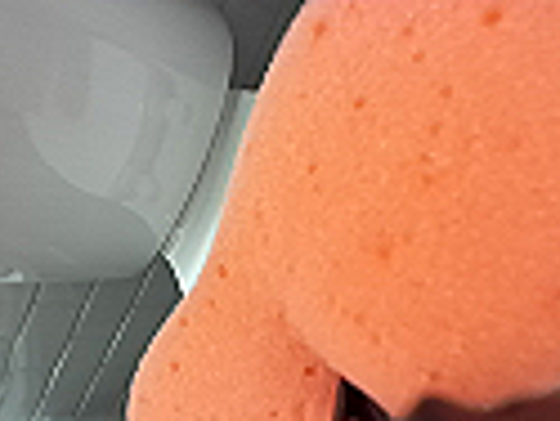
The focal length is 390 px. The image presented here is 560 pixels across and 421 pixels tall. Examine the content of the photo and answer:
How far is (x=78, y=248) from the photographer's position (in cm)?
42.2

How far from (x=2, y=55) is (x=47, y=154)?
0.266 ft

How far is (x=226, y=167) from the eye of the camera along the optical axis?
40.9 centimetres

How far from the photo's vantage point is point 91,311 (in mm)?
721

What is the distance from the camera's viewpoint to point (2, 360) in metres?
0.690

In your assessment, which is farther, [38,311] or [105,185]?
[38,311]

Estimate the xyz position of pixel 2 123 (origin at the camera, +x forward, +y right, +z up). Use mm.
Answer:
(314, -212, 67)

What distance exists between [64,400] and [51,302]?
0.281 m

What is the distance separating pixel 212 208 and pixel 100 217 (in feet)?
0.362

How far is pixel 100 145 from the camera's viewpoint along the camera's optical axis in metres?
0.365

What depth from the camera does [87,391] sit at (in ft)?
2.745

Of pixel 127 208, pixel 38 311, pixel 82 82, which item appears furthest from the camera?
pixel 38 311

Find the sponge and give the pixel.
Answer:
(445, 203)

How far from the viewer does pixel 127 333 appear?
797 mm

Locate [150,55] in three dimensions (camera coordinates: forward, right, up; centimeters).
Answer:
(35.7, -11.5, 13.8)

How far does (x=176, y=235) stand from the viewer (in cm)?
45.9

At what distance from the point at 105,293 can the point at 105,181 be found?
0.396m

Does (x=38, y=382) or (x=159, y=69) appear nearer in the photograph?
(x=159, y=69)
